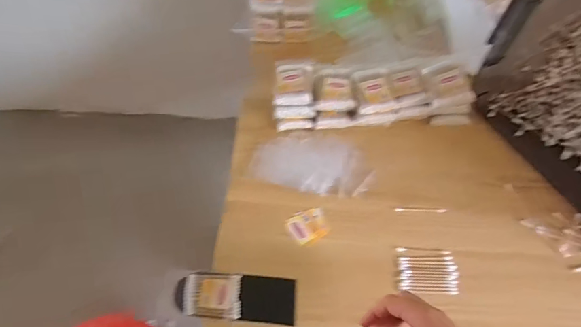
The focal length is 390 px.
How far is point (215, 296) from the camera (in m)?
0.530
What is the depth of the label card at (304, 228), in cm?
57.6
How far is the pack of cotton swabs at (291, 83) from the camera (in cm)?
63.9
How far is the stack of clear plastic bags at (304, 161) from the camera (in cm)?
62.1
